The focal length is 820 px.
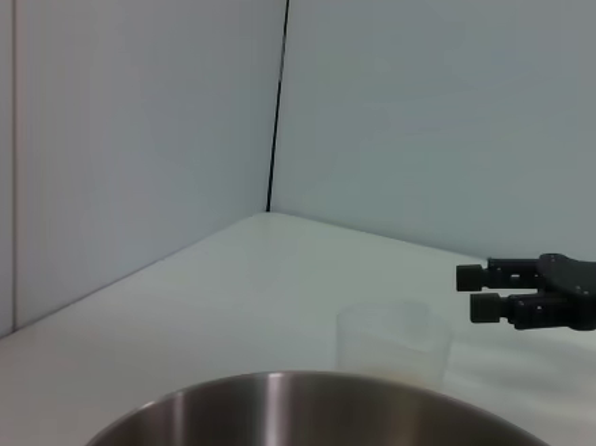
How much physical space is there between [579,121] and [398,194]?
0.198 m

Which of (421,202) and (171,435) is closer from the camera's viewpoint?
(171,435)

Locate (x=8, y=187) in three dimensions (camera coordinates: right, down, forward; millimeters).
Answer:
(-196, -24, 568)

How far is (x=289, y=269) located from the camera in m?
0.781

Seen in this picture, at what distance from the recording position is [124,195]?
2.274 ft

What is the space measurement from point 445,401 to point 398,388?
0.023m

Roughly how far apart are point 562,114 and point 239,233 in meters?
0.344

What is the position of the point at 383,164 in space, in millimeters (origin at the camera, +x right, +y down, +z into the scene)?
(92, -63, 887)

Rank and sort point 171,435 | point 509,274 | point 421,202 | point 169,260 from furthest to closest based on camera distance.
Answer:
point 421,202 → point 169,260 → point 509,274 → point 171,435

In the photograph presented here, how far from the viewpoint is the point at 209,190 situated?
823 mm

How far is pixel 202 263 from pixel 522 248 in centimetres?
32.8

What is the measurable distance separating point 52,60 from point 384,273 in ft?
1.217

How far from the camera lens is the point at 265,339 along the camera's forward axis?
2.081ft

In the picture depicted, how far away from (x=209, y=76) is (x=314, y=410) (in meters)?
0.449

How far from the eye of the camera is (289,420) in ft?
1.296

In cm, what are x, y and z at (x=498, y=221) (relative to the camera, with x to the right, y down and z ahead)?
(20.7, -0.1, 85.2)

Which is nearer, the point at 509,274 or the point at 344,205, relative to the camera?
the point at 509,274

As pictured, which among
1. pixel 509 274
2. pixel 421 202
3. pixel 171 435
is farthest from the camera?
pixel 421 202

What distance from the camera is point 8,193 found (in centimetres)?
56.9

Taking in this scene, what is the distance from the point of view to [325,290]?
0.737m

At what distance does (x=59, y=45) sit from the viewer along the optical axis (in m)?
0.582

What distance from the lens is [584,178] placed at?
2.656 ft

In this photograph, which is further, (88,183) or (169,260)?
(169,260)
